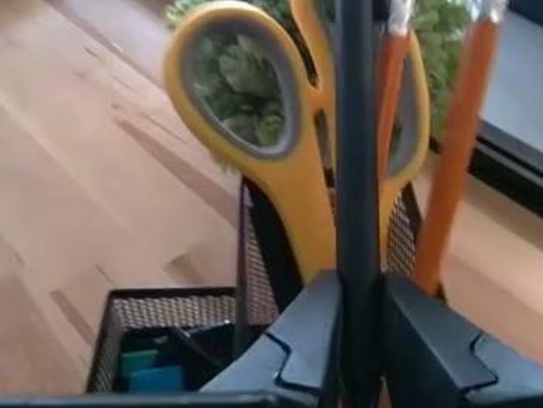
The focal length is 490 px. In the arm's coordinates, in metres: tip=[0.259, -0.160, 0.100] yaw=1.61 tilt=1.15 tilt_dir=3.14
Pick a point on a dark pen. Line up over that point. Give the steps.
Dark pen: at (353, 119)
Where the gripper would land: (364, 292)
Gap right in the image ≈ -0.006 m
Gap up in the image ≈ 0.025 m
Image right, in the arm's axes = (cos(yaw), sin(yaw)) = (cos(1.61), sin(1.61)) = (-0.039, 0.999)
Image up, in the arm's axes = (-sin(yaw), cos(yaw)) = (-0.999, -0.039)
Move = gap right × image right + gap up × image up = -0.006 × (-0.039, 0.999) + 0.025 × (-0.999, -0.039) = (-0.025, -0.007) m
Target = tip + move = (0.259, -0.160) + (-0.025, -0.007) = (0.234, -0.167) m
Length of the move = √((-0.025)² + (-0.007)²) = 0.026 m
Already lined up (within 0.02 m)? 0.026 ≥ 0.02, so no
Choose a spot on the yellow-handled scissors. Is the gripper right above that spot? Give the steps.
Yellow-handled scissors: at (264, 105)
Where the gripper would land: (364, 292)
Gap right in the image ≈ -0.031 m
Gap up in the image ≈ 0.113 m
Image right, in the arm's axes = (cos(yaw), sin(yaw)) = (cos(1.61), sin(1.61)) = (-0.039, 0.999)
Image up, in the arm's axes = (-sin(yaw), cos(yaw)) = (-0.999, -0.039)
Move = gap right × image right + gap up × image up = -0.031 × (-0.039, 0.999) + 0.113 × (-0.999, -0.039) = (-0.112, -0.035) m
Target = tip + move = (0.259, -0.160) + (-0.112, -0.035) = (0.147, -0.195) m
Length of the move = √((-0.112)² + (-0.035)²) = 0.117 m
Lined up (within 0.02 m)? 0.117 ≥ 0.02, so no
